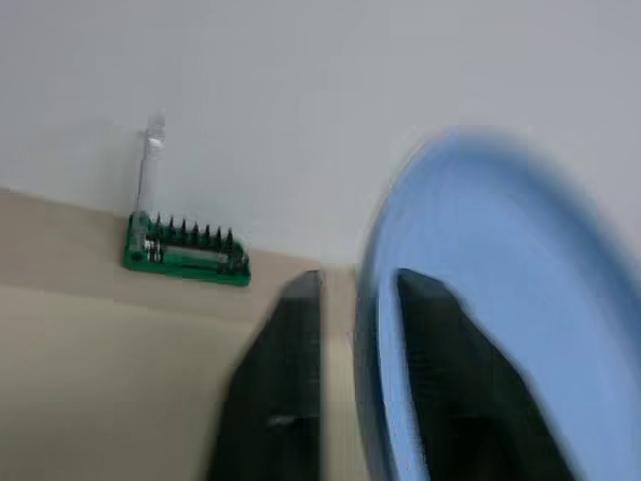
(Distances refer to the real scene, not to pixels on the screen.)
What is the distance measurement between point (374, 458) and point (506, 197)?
14.6 cm

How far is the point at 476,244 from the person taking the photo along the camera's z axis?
175 mm

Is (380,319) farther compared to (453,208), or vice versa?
(453,208)

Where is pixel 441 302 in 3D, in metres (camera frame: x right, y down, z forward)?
(0.024, 0.012, 0.083)

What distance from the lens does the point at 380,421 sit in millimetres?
84

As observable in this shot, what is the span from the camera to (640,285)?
202mm

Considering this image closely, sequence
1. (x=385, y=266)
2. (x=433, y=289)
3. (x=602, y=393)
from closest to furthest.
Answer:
(x=433, y=289) → (x=385, y=266) → (x=602, y=393)

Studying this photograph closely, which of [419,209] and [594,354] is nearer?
[419,209]

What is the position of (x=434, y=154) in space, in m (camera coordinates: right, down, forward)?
(0.041, -0.031, 0.155)

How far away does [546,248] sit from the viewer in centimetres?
20.2

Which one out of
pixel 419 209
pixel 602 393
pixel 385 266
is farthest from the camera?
pixel 602 393

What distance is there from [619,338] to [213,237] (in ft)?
1.565

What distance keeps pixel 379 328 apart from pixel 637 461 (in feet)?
0.534

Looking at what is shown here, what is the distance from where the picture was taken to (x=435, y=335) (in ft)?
0.246

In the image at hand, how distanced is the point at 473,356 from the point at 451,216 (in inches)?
4.05

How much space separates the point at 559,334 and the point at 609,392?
0.035m

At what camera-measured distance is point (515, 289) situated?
185 millimetres

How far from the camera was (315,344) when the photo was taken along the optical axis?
0.232ft

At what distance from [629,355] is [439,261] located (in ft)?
0.399

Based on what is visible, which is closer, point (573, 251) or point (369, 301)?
point (369, 301)

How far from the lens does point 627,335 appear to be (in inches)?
7.89

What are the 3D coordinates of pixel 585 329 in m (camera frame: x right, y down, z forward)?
(0.129, 0.043, 0.203)

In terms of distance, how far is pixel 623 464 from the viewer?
17.1 centimetres
